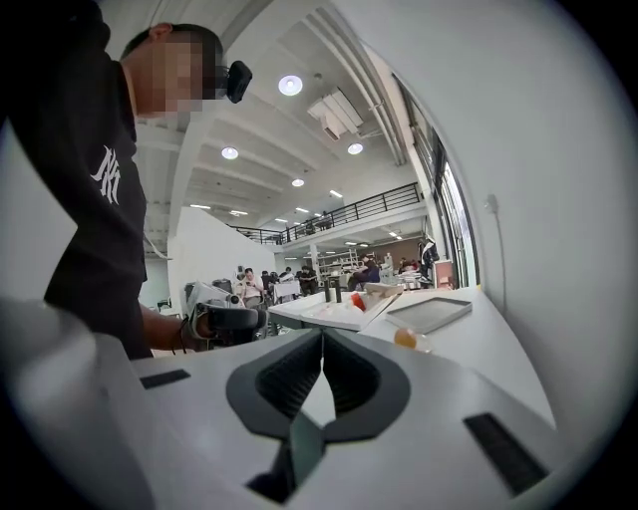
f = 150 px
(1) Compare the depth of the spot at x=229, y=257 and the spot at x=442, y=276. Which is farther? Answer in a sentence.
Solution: Of the spot at x=229, y=257 and the spot at x=442, y=276, the camera is farther from the spot at x=229, y=257.
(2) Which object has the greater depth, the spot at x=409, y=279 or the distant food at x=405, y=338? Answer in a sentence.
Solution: Checking the spot at x=409, y=279 against the distant food at x=405, y=338, the farther from the camera turns out to be the spot at x=409, y=279.
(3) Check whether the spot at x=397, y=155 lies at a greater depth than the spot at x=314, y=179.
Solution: No
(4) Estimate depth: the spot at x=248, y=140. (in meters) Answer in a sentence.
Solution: The distance from the camera to the spot at x=248, y=140 is 4.04 m.
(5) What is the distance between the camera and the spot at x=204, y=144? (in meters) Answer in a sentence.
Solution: The camera is separated from the spot at x=204, y=144 by 3.49 m.
